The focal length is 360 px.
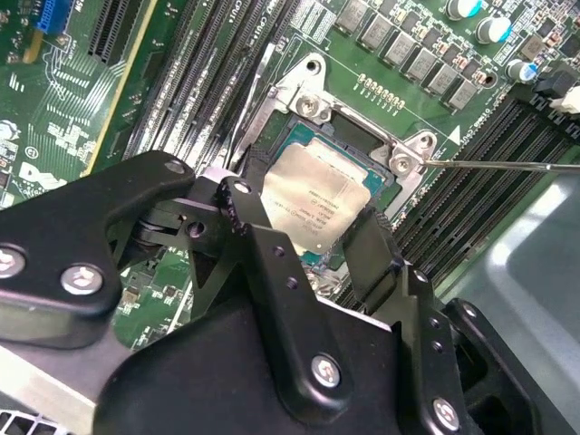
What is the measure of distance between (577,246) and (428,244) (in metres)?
0.058

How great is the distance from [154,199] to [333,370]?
0.061m

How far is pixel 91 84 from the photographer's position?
13.8cm

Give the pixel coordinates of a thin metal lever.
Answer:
(507, 165)

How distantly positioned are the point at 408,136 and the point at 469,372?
92 millimetres

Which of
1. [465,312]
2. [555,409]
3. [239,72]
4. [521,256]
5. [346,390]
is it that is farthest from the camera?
[521,256]

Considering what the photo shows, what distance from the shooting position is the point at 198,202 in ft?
0.350

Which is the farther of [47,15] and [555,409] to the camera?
[47,15]

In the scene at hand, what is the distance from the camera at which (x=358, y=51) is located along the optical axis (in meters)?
0.135

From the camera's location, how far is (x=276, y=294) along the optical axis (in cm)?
7.5

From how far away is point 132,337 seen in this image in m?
0.199

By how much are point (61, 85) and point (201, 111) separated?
0.055m

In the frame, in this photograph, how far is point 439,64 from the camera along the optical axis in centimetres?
13.5

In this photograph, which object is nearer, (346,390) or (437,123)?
(346,390)

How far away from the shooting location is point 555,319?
139mm

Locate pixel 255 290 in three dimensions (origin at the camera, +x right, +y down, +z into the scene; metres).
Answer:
(-0.007, 0.017, 0.080)

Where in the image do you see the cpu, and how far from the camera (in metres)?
(317, 192), 0.150 metres

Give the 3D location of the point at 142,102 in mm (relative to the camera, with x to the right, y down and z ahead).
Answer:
(-55, -42, 134)

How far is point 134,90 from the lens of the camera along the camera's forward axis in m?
0.118
